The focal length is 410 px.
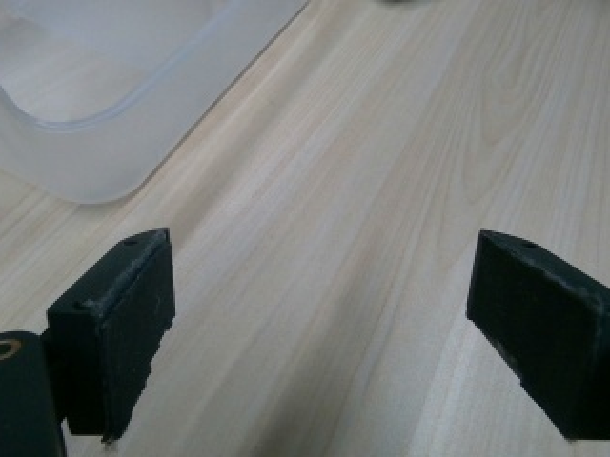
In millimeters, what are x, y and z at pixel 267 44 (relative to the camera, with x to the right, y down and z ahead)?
(-21, -104, 232)

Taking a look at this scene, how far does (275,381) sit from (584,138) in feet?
0.685

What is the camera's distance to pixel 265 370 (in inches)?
5.38

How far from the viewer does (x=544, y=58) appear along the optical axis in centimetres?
26.5

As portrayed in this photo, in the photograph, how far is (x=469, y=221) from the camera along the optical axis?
0.605 feet

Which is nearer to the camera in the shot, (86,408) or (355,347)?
(86,408)

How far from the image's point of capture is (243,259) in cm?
15.7

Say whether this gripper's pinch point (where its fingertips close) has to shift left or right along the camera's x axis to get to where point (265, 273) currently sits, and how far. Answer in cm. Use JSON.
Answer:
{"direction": "left", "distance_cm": 2.0}

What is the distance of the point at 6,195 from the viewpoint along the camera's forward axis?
6.15 inches

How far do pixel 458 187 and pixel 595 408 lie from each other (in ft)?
0.446

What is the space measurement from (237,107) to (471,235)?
12.4 centimetres

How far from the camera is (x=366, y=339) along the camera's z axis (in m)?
0.148

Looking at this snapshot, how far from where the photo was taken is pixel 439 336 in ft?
0.501

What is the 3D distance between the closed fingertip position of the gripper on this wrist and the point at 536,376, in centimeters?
5.5

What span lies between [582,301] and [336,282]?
95 millimetres

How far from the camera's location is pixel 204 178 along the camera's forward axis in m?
0.176

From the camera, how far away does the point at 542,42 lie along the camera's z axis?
0.902 feet

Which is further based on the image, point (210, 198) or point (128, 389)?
point (210, 198)

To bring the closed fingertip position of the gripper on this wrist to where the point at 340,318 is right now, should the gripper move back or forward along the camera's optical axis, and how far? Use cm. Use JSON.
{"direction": "forward", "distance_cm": 3.8}

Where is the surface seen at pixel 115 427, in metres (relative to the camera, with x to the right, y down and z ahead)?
(-0.032, 0.033, 0.067)

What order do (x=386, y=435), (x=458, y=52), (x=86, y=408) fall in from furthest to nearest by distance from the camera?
1. (x=458, y=52)
2. (x=386, y=435)
3. (x=86, y=408)

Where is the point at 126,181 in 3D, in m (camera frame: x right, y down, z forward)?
(-0.066, -0.017, 0.150)

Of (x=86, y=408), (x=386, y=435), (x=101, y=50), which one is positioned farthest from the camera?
(x=101, y=50)

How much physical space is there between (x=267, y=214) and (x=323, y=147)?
0.155 ft

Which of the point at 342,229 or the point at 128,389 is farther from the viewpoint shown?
the point at 342,229

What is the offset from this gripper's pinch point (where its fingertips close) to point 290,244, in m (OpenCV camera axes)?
(-0.011, 0.000, 0.051)
